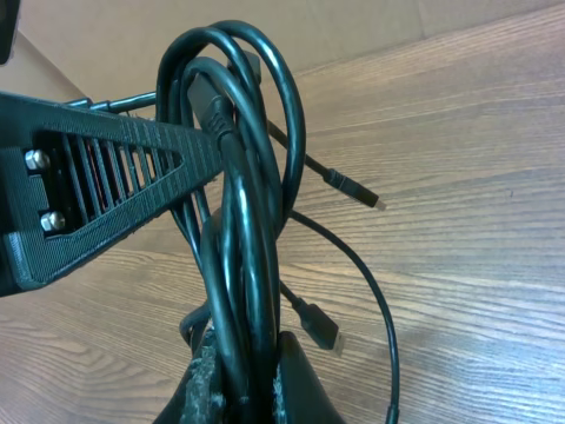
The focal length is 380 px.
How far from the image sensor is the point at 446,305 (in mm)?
353

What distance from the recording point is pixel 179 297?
20.37 inches

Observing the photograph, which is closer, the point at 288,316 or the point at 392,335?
the point at 392,335

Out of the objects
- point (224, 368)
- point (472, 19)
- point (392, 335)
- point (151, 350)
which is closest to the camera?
point (224, 368)

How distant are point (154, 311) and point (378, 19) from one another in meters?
0.532

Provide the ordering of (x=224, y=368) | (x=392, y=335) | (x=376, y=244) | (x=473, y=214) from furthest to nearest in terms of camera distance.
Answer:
(x=376, y=244)
(x=473, y=214)
(x=392, y=335)
(x=224, y=368)

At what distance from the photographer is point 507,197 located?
0.381 m

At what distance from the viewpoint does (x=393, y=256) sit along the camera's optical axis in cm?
40.3

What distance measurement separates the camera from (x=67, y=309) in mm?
628

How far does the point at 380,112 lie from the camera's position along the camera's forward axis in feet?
1.735

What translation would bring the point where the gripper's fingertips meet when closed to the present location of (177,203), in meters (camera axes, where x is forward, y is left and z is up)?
(0.046, 0.035, 0.038)

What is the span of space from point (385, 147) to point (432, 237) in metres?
0.144

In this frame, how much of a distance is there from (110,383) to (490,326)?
454 millimetres

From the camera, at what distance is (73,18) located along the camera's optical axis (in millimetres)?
741

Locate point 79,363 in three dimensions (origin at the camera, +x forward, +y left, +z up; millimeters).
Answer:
(541, 296, -221)

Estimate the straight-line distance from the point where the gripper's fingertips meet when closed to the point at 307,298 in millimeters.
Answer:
336

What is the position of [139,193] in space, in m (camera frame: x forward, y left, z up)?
(0.134, 0.051, 0.006)

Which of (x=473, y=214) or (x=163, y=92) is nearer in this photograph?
(x=163, y=92)

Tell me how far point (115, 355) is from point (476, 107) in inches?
22.08

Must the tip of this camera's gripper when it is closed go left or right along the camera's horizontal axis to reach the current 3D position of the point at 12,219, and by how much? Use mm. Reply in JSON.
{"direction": "left", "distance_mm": 82}

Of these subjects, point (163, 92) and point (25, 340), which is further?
point (25, 340)

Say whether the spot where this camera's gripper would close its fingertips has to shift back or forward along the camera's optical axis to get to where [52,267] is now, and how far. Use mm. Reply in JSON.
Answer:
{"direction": "forward", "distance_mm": 27}

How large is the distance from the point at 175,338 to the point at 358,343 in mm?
238

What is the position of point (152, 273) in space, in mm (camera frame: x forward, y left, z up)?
(571, 198, -94)

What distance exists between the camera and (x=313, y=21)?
1.974ft

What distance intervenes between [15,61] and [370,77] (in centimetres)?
80.0

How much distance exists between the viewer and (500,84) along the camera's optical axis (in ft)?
1.503
